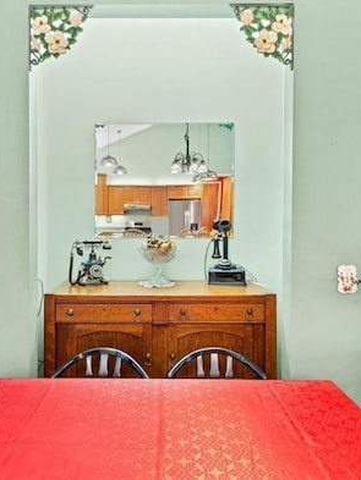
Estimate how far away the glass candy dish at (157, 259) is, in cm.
261.5
